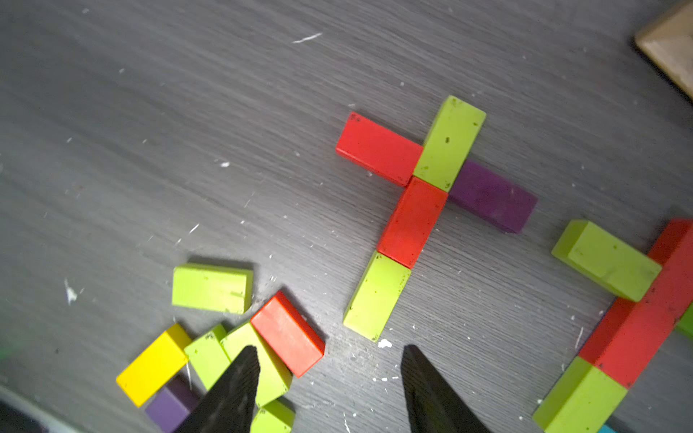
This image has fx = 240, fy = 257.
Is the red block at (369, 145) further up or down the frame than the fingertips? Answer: up
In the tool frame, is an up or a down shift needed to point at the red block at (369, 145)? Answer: up
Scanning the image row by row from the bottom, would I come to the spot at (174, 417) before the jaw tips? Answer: yes
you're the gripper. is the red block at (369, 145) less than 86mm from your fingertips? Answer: no
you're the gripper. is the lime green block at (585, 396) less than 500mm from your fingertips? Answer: yes
